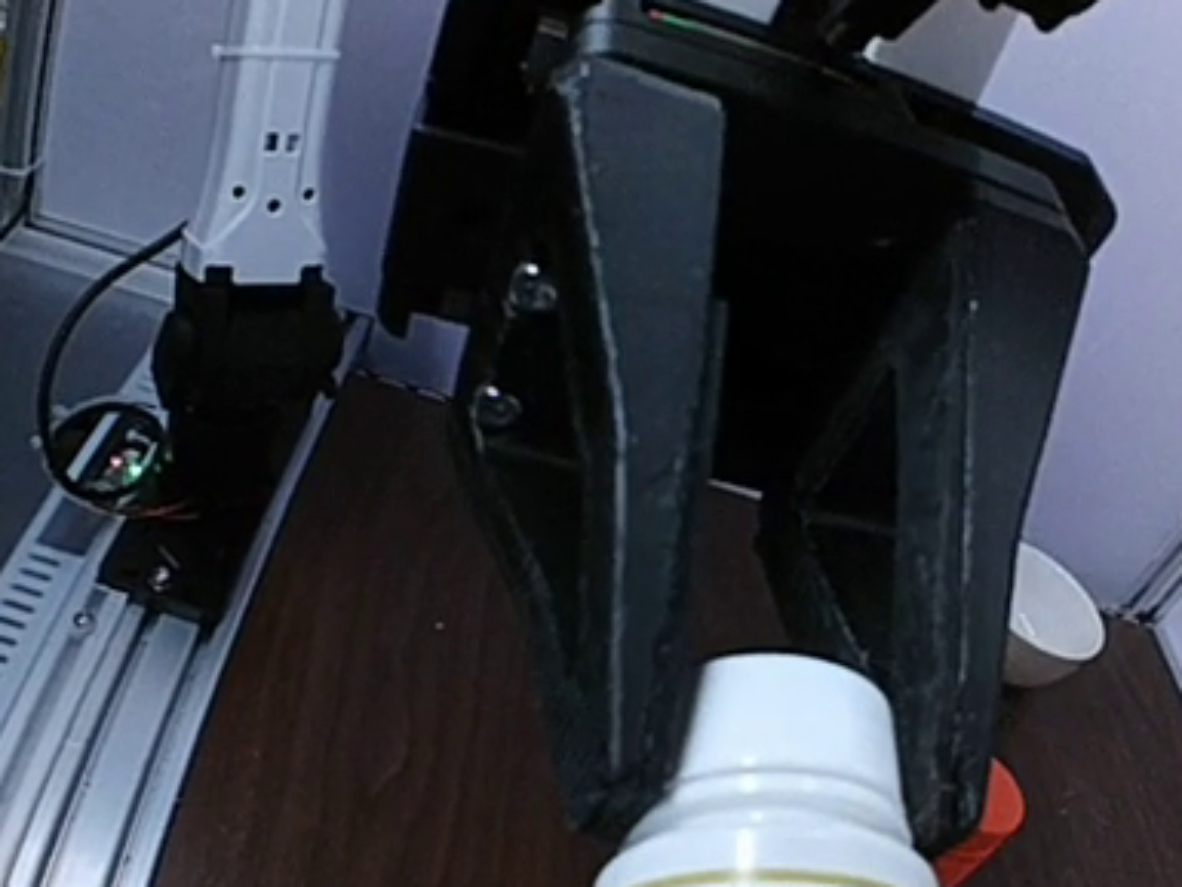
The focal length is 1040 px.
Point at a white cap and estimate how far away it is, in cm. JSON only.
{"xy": [775, 710], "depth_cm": 9.4}
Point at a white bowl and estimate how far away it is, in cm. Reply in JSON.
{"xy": [1054, 615], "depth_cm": 73.2}
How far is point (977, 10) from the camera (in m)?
0.134
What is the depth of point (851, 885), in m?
0.081
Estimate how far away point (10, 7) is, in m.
0.503
